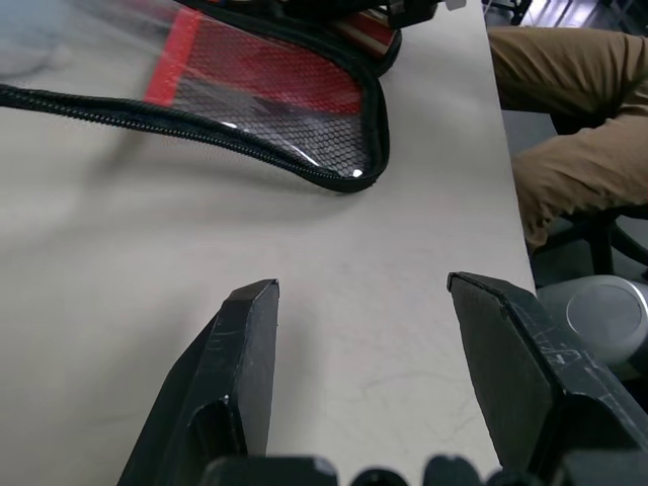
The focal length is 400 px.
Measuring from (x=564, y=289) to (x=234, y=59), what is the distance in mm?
339

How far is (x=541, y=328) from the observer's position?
6.9 centimetres

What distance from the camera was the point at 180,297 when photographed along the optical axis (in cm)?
14.6

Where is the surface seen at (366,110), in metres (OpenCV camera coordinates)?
(0.022, -0.072, 0.215)

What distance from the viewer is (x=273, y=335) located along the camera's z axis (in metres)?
0.111

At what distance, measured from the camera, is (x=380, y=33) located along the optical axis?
0.769ft

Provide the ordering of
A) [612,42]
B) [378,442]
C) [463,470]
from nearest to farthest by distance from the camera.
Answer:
[463,470]
[378,442]
[612,42]

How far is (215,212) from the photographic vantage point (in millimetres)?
170

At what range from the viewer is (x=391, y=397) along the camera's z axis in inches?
5.62

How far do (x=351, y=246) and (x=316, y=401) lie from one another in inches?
2.65

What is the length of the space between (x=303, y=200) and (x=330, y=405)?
0.089 metres

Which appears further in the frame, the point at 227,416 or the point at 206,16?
the point at 206,16

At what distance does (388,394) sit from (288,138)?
12.3 centimetres

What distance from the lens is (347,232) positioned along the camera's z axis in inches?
7.06

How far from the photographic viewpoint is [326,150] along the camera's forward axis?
19.5 cm

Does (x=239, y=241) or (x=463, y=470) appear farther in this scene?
(x=239, y=241)

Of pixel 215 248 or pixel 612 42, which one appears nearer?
pixel 215 248

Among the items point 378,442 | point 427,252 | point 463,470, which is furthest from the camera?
point 427,252

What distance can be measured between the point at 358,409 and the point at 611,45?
961mm

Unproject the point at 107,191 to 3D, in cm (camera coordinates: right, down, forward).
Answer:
(-9.0, -2.2, 16.3)

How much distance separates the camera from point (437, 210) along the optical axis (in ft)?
0.650

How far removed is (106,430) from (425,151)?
0.625 feet

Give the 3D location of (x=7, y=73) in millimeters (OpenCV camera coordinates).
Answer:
(-148, -80, 184)
